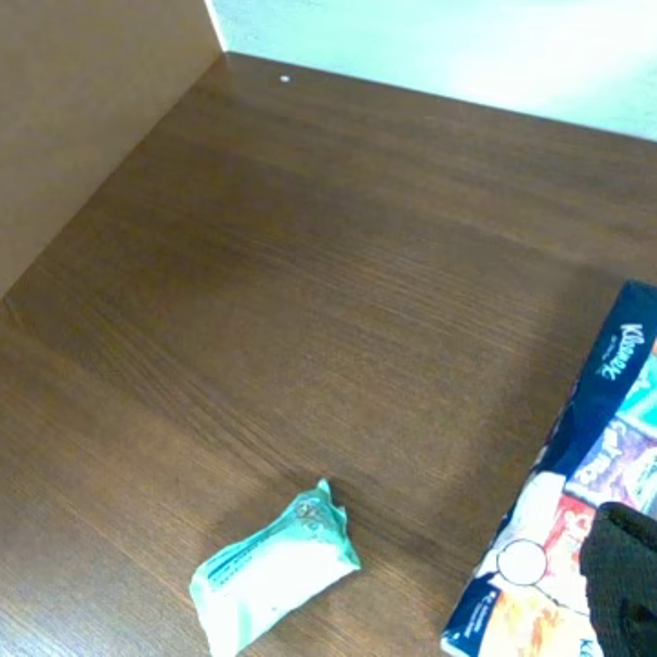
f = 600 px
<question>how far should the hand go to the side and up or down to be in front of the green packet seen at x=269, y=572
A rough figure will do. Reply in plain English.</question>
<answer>Translate 0.02 meters to the left and 0.23 meters down.</answer>
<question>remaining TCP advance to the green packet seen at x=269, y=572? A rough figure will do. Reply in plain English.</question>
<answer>Roughly 0.20 meters ahead of the tips.</answer>
